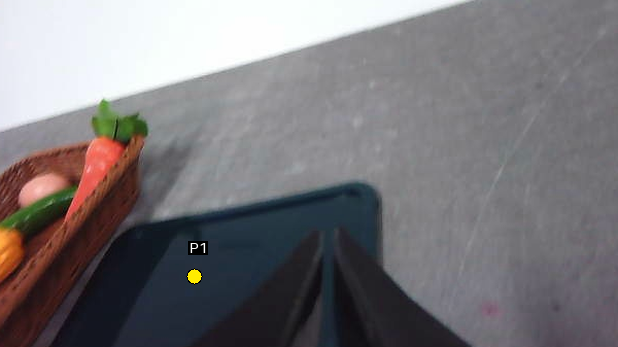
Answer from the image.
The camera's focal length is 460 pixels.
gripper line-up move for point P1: Left: 10.8 centimetres, then down: 18.0 centimetres
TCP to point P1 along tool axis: 21.2 centimetres
